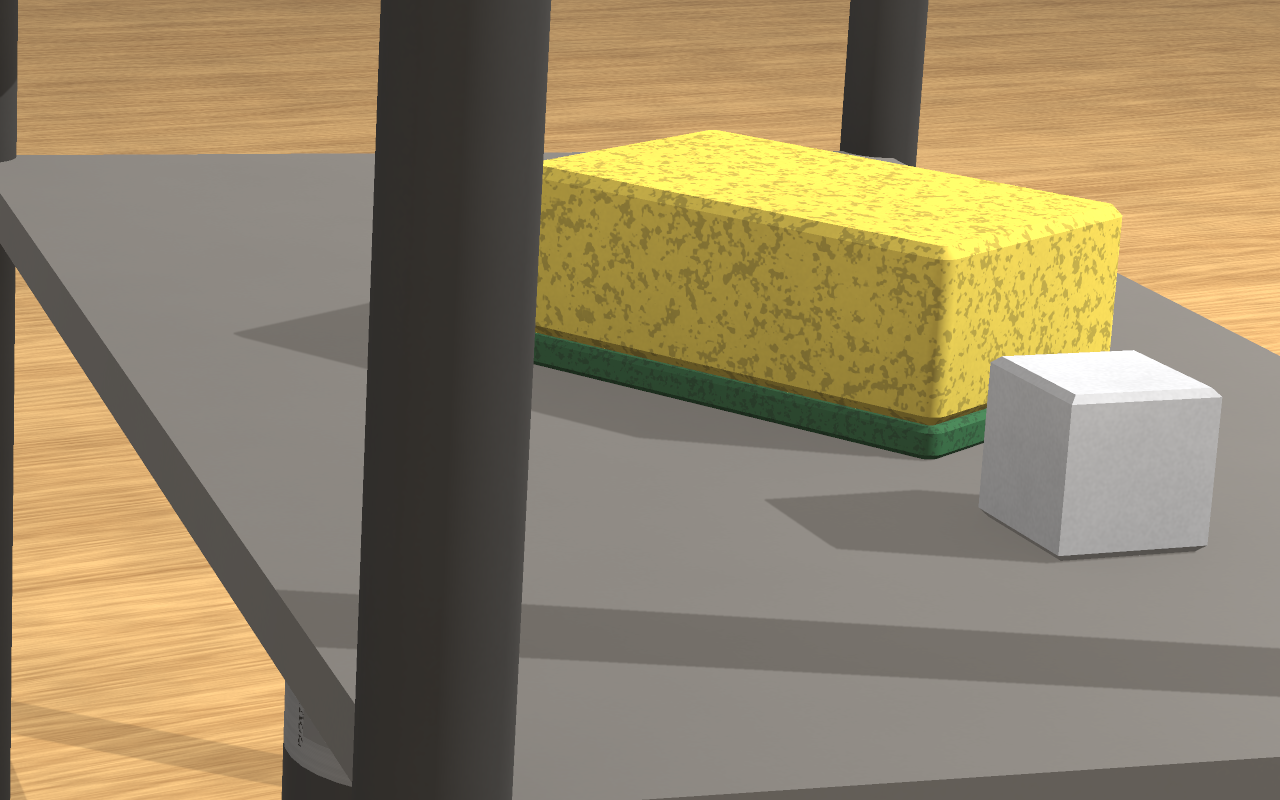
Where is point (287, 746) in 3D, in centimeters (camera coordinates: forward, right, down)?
(82.5, -8.4, 8.3)

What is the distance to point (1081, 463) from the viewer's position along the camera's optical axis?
21.75 inches

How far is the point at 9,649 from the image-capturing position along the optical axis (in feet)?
2.829

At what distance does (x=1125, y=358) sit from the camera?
57.6 centimetres

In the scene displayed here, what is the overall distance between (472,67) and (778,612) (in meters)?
0.146

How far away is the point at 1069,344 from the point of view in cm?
64.2

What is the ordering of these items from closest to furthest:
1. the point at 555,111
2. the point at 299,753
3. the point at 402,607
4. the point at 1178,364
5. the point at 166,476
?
the point at 402,607 → the point at 166,476 → the point at 1178,364 → the point at 299,753 → the point at 555,111

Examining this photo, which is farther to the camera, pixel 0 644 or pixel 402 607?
pixel 0 644

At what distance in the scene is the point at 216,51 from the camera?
7.447ft

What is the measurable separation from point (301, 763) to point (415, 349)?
16.51 inches

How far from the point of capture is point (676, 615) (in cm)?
51.9

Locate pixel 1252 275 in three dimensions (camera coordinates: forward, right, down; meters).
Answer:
(1.767, 0.313, -0.064)

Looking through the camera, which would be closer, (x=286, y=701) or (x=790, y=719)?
(x=790, y=719)

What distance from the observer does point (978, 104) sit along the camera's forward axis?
87.94 inches

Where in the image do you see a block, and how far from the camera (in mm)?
(1099,454), 553 mm

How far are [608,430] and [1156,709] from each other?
15.7cm

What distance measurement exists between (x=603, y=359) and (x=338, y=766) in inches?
7.55

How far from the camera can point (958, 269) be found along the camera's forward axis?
0.604 metres
